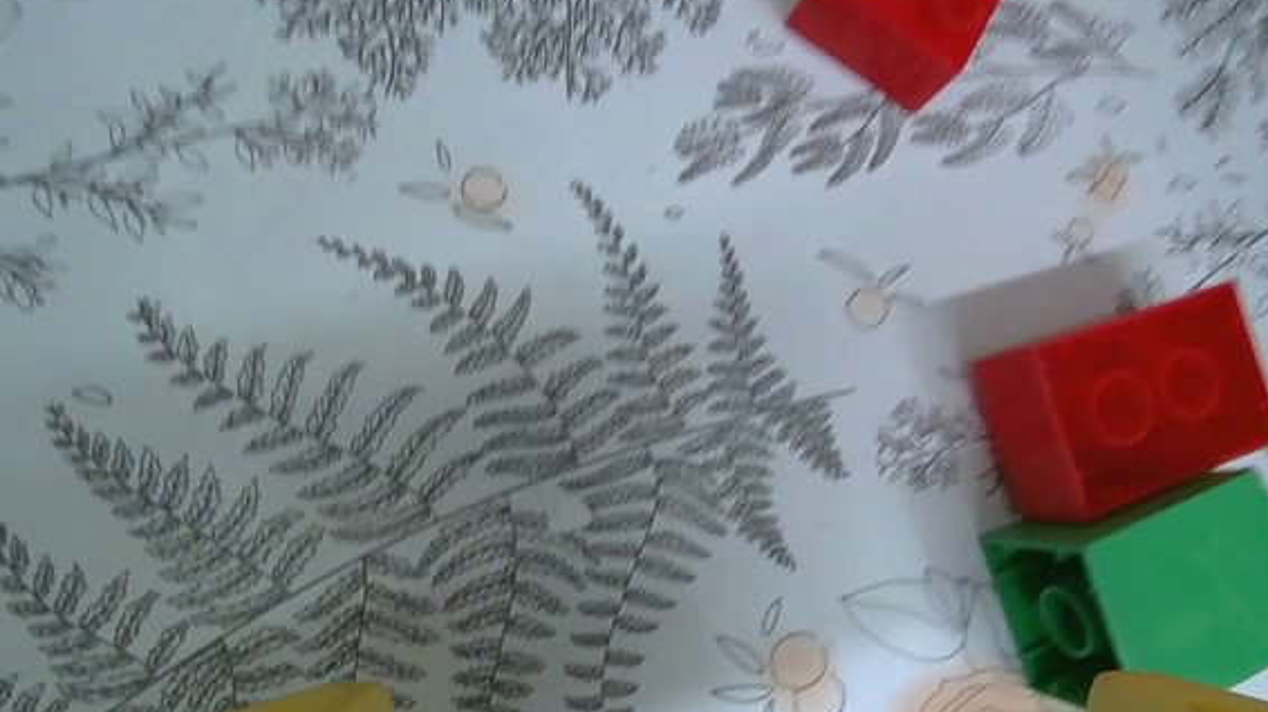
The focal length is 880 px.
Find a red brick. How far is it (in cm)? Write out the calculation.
Location: (1125, 404)
Edge pixels: (995, 453), (1263, 364)
Span in the image = √((1263 − 995)² + (453 − 364)²) = 282 px
Actual span ≈ 5.2 cm
Depth = focal length × actual span / span in the image = 880 × 5.2 / 282 = 16.2 cm
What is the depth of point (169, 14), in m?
0.141
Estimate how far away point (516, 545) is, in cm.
14.6
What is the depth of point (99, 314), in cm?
13.4
